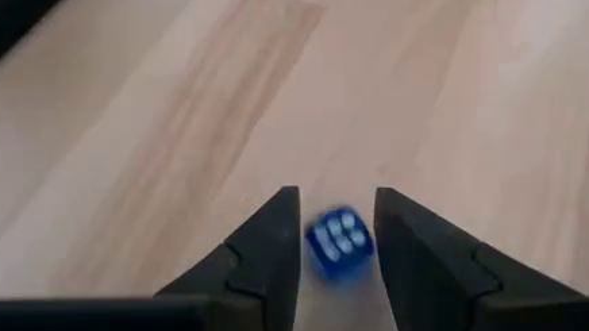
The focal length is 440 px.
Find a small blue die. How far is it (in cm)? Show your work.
Position in the image: (339, 245)
Edges: (328, 210), (352, 274)
Apparent span = √((352 − 328)² + (274 − 210)²) = 68 px
True span ≈ 1.6 cm
Distance from the camera = focal length × true span ÷ apparent span = 440 × 1.6 ÷ 68 = 10.4 cm
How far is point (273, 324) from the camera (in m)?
0.067
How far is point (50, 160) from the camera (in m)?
0.129
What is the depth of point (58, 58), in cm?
14.9
